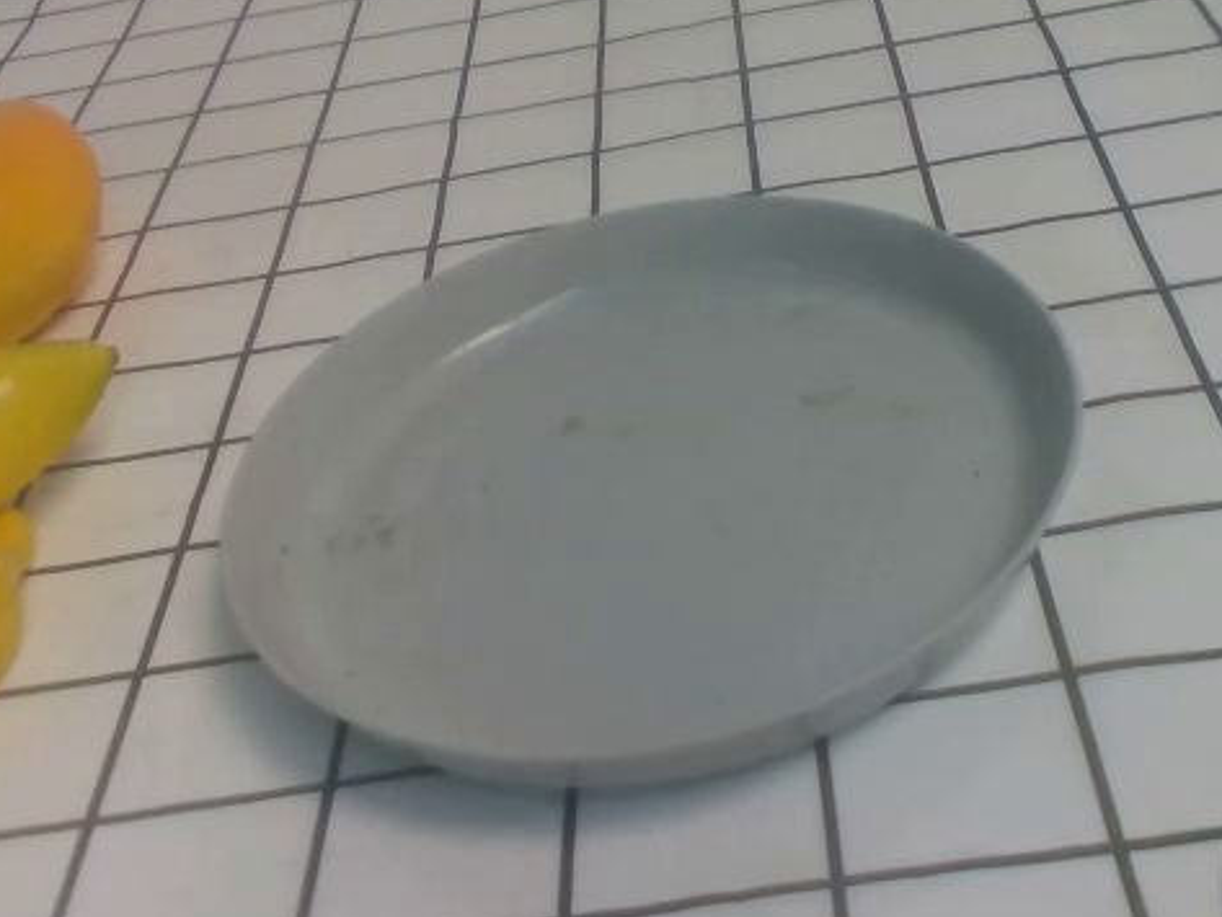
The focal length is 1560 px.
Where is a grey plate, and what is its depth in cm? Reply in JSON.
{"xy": [642, 481], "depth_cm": 36.2}
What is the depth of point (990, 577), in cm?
31.9
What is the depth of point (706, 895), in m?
0.276
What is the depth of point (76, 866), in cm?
30.4
